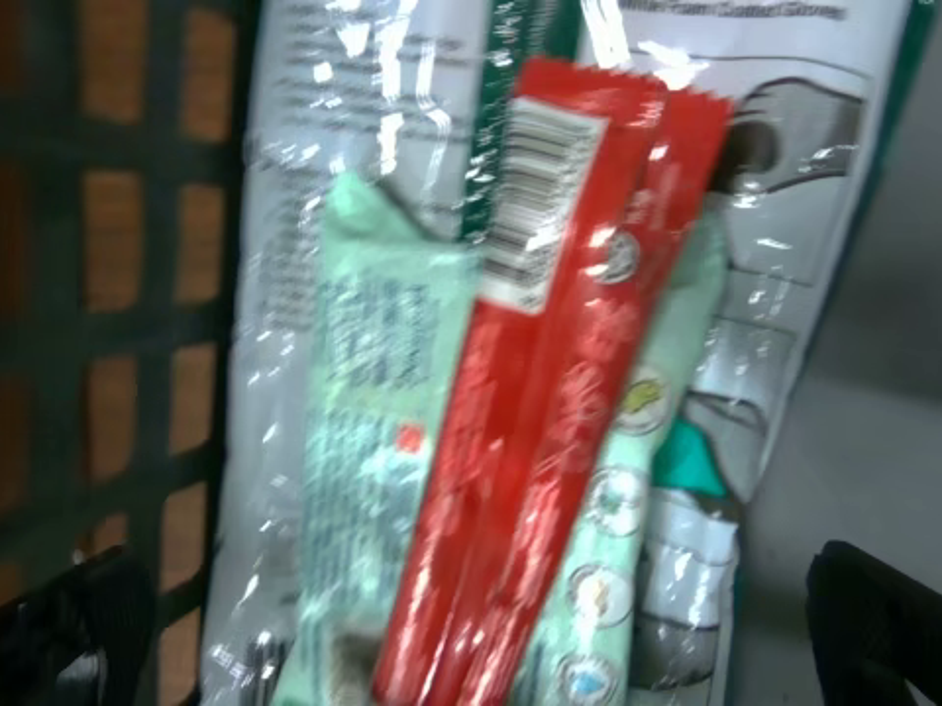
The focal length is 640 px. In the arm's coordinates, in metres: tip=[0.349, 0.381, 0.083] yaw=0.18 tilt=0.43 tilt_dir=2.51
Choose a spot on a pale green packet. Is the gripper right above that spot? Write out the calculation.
Pale green packet: at (581, 646)
Where the gripper would land: (511, 527)
Error right in the image ≈ 0.013 m
Error up in the image ≈ -0.026 m
Image right, in the arm's axes = (cos(yaw), sin(yaw)) = (cos(0.18), sin(0.18)) = (0.984, 0.179)
Image up, in the arm's axes = (-sin(yaw), cos(yaw)) = (-0.179, 0.984)
Move = error right · image right + error up · image up = 0.013 · (0.984, 0.179) + (-0.026) · (-0.179, 0.984) = (0.017, -0.023) m
Goal = tip + move = (0.349, 0.381) + (0.017, -0.023) = (0.366, 0.358) m
Length of the move = √(0.017² + (-0.023)²) = 0.029 m
Lined up (within 0.02 m)? 0.029 ≥ 0.02, so no
